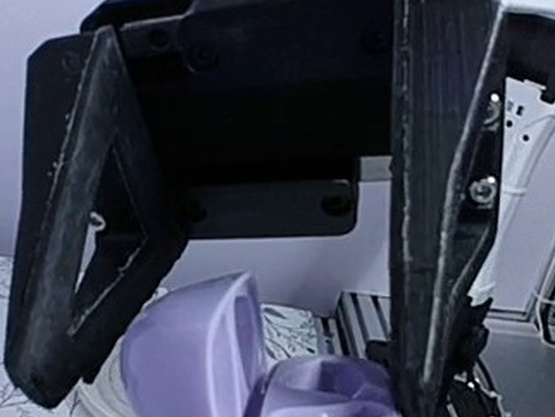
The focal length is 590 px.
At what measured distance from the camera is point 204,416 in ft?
0.250

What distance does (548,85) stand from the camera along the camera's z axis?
42.1 cm

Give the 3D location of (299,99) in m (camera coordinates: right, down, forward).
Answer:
(0.005, -0.026, 0.136)

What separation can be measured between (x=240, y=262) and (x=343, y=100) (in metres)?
0.632

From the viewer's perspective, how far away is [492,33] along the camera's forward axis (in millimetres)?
100

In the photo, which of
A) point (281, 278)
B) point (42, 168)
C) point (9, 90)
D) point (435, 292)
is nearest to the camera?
point (435, 292)

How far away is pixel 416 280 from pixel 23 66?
26.41 inches

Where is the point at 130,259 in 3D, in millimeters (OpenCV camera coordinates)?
(-35, 12, 135)

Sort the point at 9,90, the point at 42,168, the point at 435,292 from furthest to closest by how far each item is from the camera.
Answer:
the point at 9,90, the point at 42,168, the point at 435,292

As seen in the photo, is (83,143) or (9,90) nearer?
(83,143)

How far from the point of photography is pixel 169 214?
155 mm

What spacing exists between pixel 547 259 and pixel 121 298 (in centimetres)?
76.2

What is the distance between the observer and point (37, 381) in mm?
91

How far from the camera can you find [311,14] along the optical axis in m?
0.119

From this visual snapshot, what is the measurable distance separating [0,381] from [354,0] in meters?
0.499

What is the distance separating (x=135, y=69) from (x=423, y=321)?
3.91 inches

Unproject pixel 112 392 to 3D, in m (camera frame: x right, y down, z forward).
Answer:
(-0.150, 0.165, 0.500)

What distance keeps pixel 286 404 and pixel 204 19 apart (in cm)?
8.4

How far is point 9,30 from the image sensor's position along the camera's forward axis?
0.625 meters

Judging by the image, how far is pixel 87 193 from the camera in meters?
0.111

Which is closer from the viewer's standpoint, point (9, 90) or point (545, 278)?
point (9, 90)

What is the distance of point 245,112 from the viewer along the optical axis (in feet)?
0.466
